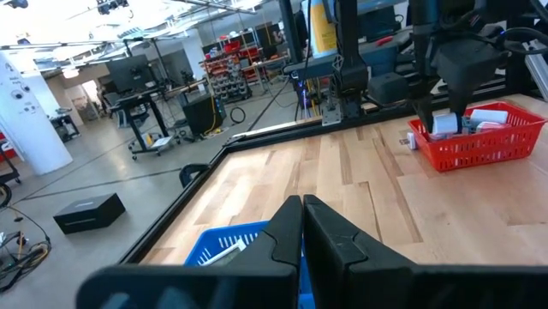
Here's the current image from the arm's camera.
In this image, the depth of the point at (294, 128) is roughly 31in.
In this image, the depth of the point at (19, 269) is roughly 87in.
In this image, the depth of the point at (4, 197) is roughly 126in.
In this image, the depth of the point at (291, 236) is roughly 3in.
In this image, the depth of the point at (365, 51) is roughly 38in.
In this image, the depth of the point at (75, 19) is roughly 173in.
